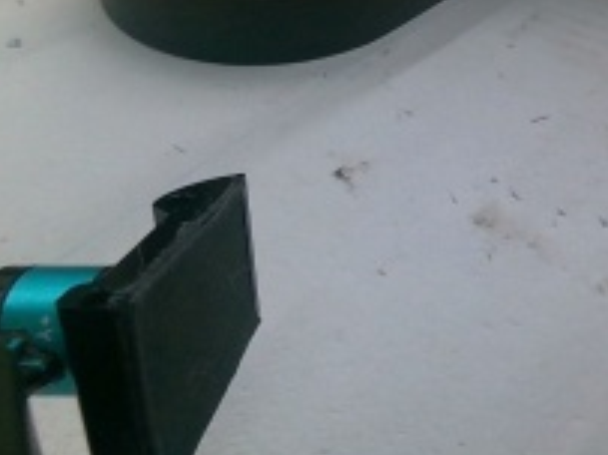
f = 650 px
Which is further off, pixel (318, 88) or pixel (534, 351)?
(A) pixel (318, 88)
(B) pixel (534, 351)
A
Please tell me the depth of pixel (256, 447) as seen from the camera.
(A) 8.2 centimetres
(B) 15.6 centimetres
(C) 4.2 centimetres
B
Is the distance from the camera to pixel (570, 148) greater than the distance to pixel (10, 58)?
(A) Yes
(B) No
B
How far does the camera sit from pixel (121, 237)?
(A) 13.2 centimetres
(B) 20.7 centimetres
B
How far away from the viewer does pixel (333, 136) sit?
(A) 23.4 centimetres
(B) 11.8 centimetres
A
